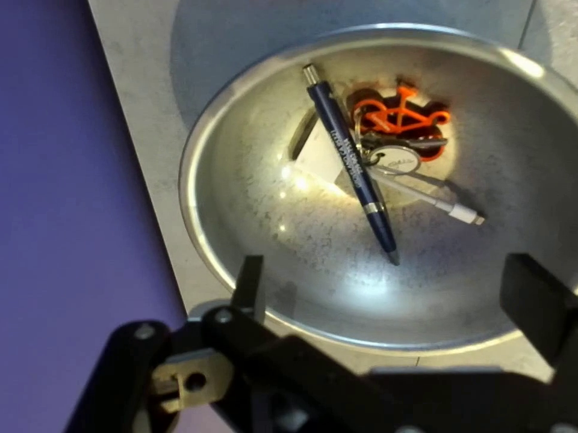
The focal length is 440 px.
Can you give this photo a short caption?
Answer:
Everyday items in a metal bowl
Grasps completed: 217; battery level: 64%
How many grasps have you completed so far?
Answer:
217 grasps
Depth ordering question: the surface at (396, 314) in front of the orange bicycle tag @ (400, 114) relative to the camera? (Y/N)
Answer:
N.
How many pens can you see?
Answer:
You can see one pen.
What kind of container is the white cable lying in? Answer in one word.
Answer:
Bowl
